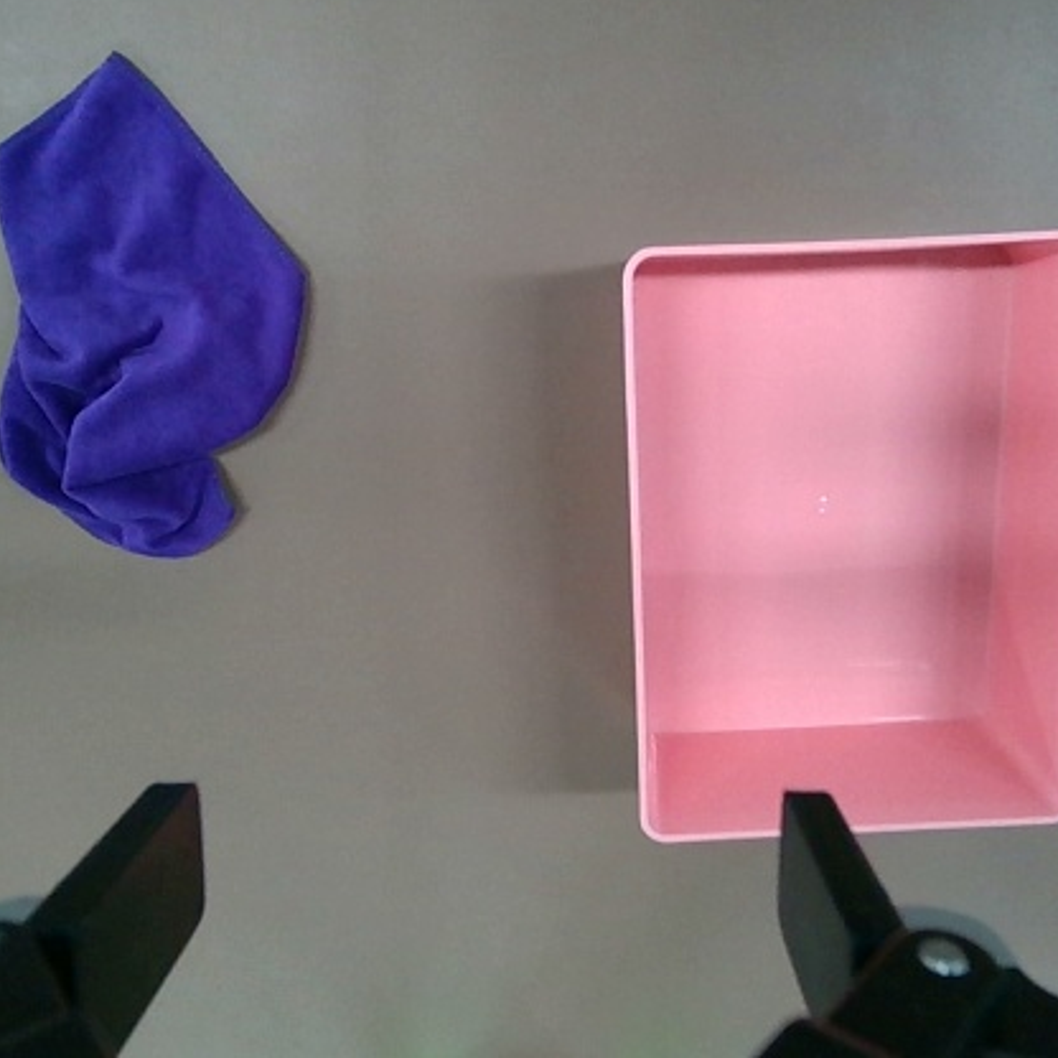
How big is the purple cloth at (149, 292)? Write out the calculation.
Real span: about 27.4 cm
Edge pixels: (147, 79), (152, 555)
Span in the image = sqrt((152 - 147)^2 + (555 - 79)^2) = 476 px
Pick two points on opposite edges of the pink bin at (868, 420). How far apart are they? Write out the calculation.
Real span: about 32.8 cm
Edge pixels: (872, 243), (891, 828)
Span in the image = sqrt((891 - 872)^2 + (828 - 243)^2) = 585 px
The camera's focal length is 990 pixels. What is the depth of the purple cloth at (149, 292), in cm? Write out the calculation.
Distance = focal length * real span / span in the image = 990 * 27.4 / 476 = 57.0 cm
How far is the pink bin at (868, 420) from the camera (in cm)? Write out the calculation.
Distance = focal length * real span / span in the image = 990 * 32.8 / 585 = 55.5 cm
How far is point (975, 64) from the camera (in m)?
0.540
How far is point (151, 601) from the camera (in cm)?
61.5
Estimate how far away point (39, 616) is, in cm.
61.7
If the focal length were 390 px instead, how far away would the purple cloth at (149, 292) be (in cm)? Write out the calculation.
Distance = focal length * real span / span in the image = 390 * 27.4 / 476 = 22.4 cm
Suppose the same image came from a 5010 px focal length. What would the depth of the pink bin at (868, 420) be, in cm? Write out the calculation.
Distance = focal length * real span / span in the image = 5010 * 32.8 / 585 = 280.9 cm
